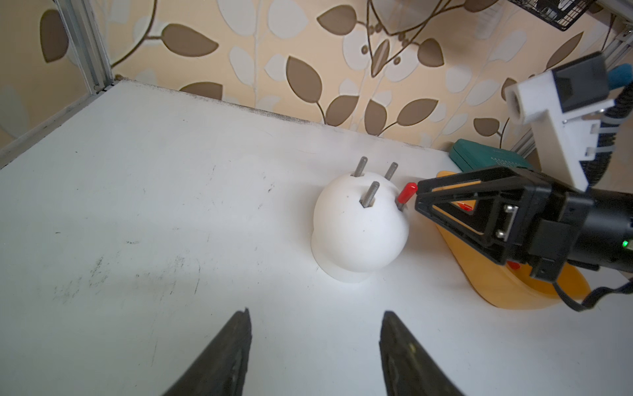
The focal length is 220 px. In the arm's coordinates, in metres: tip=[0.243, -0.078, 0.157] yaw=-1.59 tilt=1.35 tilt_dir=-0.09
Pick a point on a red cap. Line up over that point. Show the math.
Red cap: at (409, 188)
Going straight down, the gripper lands: below the picture
Offset right in the picture: about 0.102 m
Offset up in the picture: about 0.135 m
Picture right, in the arm's axes = (cos(yaw), sin(yaw)) = (cos(-1.59), sin(-1.59)) = (-0.019, -1.000)
Picture up, in the arm's axes = (-sin(yaw), cos(yaw)) = (1.000, -0.019)
Move = offset right * picture right + offset up * picture up = 0.102 * (-0.019, -1.000) + 0.135 * (1.000, -0.019) = (0.133, -0.105) m
New position = tip + move = (0.243, -0.078) + (0.133, -0.105) = (0.376, -0.183) m
Distance to move = sqrt(0.133^2 + (-0.105)^2) = 0.169 m
Lined up to begin with (within 0.02 m)? 0.169 >= 0.02, so no
